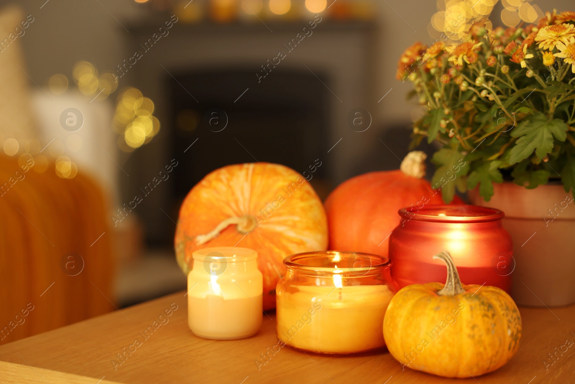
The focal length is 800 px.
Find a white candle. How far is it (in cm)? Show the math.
Location: (225, 293)
Edges: (224, 339), (226, 247)
Size in pixels = sqrt((226 - 224)^2 + (339 - 247)^2) = 92 px
Physical size: about 8.1 cm
Distance from the camera = focal length * physical size / size in pixels = 800 * 8.1 / 92 = 70.4 cm
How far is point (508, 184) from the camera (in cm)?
79.5
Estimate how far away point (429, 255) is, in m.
0.701
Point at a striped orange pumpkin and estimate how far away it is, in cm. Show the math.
Location: (252, 217)
Edges: (180, 216), (326, 219)
Size in pixels = sqrt((326 - 180)^2 + (219 - 216)^2) = 146 px
Physical size: about 14.7 cm
Distance from the camera = focal length * physical size / size in pixels = 800 * 14.7 / 146 = 80.5 cm
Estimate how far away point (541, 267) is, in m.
0.795
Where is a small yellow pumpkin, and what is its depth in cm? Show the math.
Location: (452, 326)
Edges: (383, 323), (520, 331)
Size in pixels = sqrt((520 - 383)^2 + (331 - 323)^2) = 137 px
Physical size: about 10.5 cm
Distance from the camera = focal length * physical size / size in pixels = 800 * 10.5 / 137 = 61.3 cm
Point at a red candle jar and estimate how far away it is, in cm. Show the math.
Location: (455, 238)
Edges: (389, 242), (512, 249)
Size in pixels = sqrt((512 - 389)^2 + (249 - 242)^2) = 123 px
Physical size: about 11.0 cm
Distance from the camera = focal length * physical size / size in pixels = 800 * 11.0 / 123 = 71.5 cm
